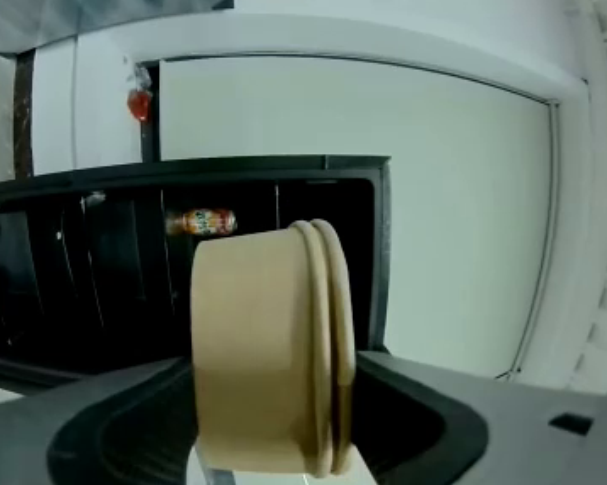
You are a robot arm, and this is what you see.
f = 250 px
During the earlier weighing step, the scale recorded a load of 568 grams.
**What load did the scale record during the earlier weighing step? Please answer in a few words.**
568 grams

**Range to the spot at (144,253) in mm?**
620

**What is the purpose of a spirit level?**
A spirit level is used to check whether a surface is perfectly horizontal or vertical.

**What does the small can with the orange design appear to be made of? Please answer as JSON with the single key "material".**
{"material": "metal"}

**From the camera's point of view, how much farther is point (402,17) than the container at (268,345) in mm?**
639

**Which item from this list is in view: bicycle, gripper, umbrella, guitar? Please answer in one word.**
Gripper

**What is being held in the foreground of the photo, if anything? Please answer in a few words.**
A tan cylindrical container

